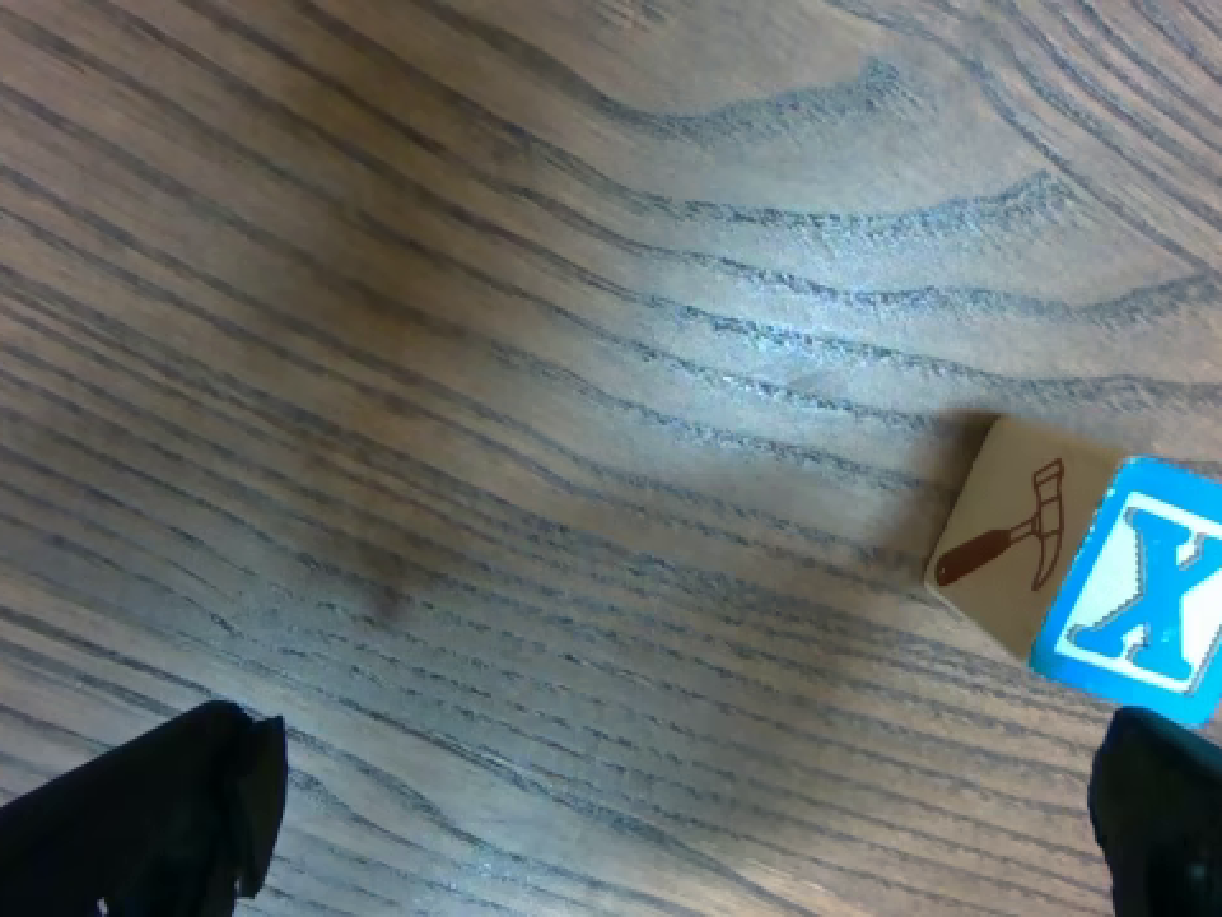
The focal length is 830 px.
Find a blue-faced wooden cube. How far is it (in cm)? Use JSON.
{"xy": [1108, 559], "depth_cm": 10.4}
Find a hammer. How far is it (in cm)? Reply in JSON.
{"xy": [973, 556], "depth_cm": 12.4}
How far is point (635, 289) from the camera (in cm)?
12.0
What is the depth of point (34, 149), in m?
0.106
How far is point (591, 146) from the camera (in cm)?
11.5
